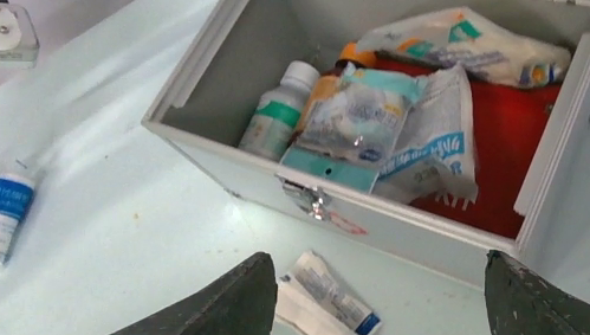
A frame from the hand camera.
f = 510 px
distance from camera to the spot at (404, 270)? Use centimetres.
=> roughly 35.5 centimetres
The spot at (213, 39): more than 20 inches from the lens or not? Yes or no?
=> no
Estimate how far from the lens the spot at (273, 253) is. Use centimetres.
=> roughly 40.6 centimetres
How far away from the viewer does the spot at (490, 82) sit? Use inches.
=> roughly 13.2 inches
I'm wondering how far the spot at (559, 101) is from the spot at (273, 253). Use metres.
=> roughly 0.242 metres
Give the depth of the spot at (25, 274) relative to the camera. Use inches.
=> roughly 19.7 inches
